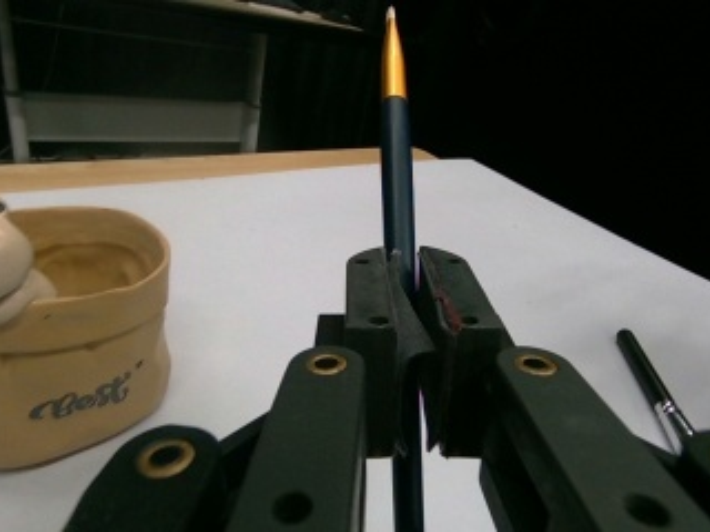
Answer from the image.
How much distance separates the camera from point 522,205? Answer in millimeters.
561

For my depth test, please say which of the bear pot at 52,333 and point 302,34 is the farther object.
point 302,34

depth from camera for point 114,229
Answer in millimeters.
208

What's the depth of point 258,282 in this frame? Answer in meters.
0.317

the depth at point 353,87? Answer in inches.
88.7

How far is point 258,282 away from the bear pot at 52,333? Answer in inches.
6.5

